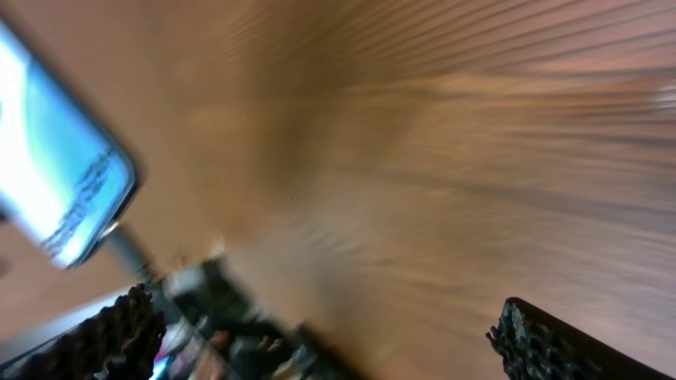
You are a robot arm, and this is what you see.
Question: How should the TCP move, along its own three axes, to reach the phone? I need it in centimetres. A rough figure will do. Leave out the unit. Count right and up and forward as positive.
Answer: [-10, 2, 5]

